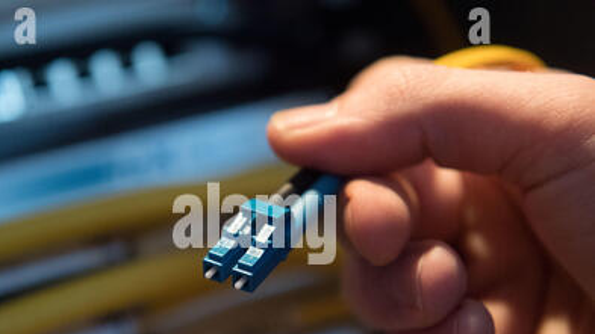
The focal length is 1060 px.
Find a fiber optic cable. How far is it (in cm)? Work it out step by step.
Pixel: (285, 221)
Endpoints: (206, 275), (518, 49)
Size in the image = sqrt((518 - 206)**2 + (275 - 49)**2) = 385 px
Physical size ~ 9.5 cm
Depth = focal length * physical size / size in the image = 1060 * 9.5 / 385 = 26.2 cm
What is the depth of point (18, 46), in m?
0.379
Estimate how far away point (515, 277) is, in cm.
34.3
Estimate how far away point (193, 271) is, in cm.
35.6
